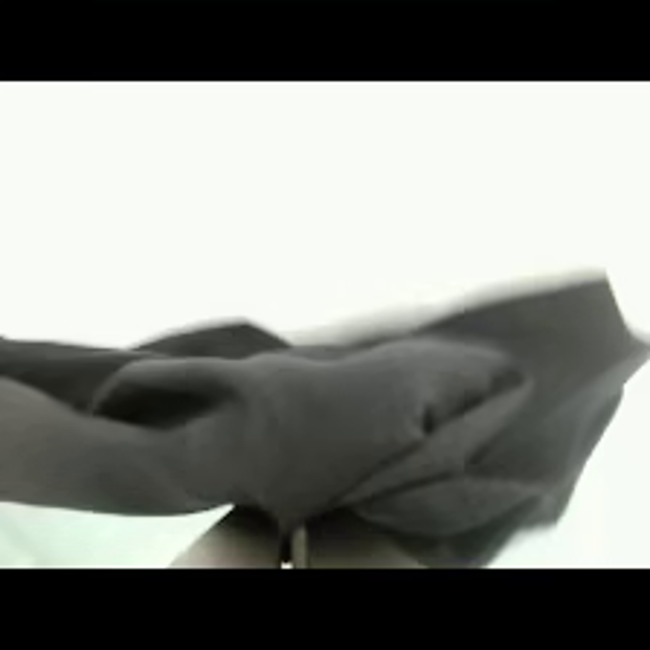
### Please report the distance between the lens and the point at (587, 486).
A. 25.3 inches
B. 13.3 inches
B

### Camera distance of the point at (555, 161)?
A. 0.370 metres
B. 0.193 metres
A

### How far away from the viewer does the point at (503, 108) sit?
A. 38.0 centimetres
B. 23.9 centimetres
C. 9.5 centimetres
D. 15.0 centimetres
A

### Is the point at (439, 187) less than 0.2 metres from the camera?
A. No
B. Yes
A

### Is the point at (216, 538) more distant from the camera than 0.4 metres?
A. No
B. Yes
A

